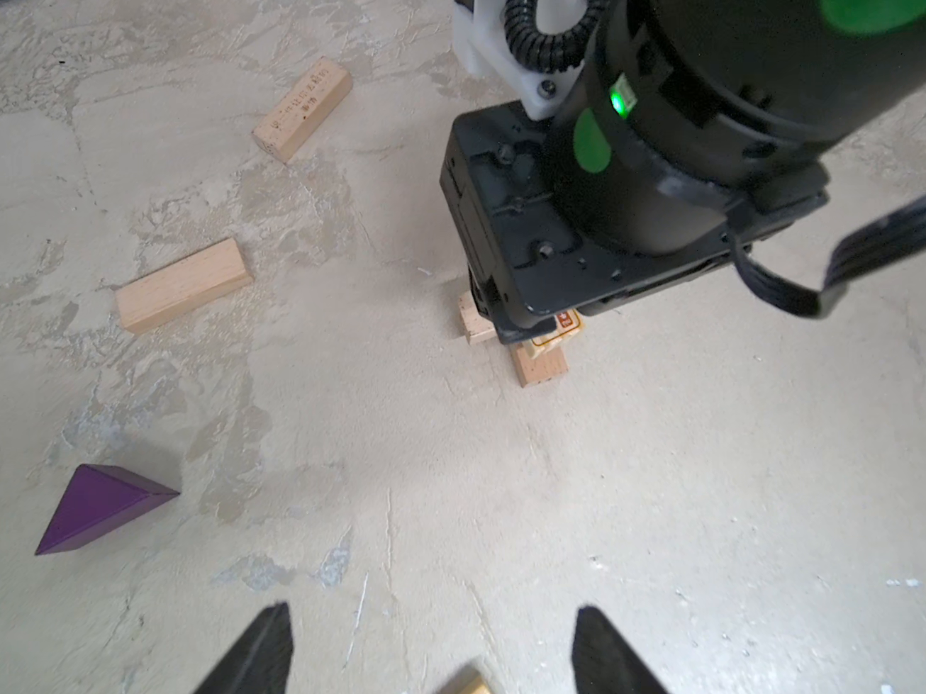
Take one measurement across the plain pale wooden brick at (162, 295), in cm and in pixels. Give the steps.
Actual size: about 7.5 cm
Endpoints: (120, 315), (241, 259)
Size in pixels = sqrt((241 - 120)^2 + (315 - 259)^2) = 133 px
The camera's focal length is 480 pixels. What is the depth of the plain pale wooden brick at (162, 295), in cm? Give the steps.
Distance = focal length * actual size / size in pixels = 480 * 7.5 / 133 = 27.1 cm
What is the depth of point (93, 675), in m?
0.234
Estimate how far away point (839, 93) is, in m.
0.079
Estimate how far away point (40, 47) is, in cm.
36.7
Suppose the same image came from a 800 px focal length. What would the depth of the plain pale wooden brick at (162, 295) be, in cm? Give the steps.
Distance = focal length * actual size / size in pixels = 800 * 7.5 / 133 = 45.1 cm
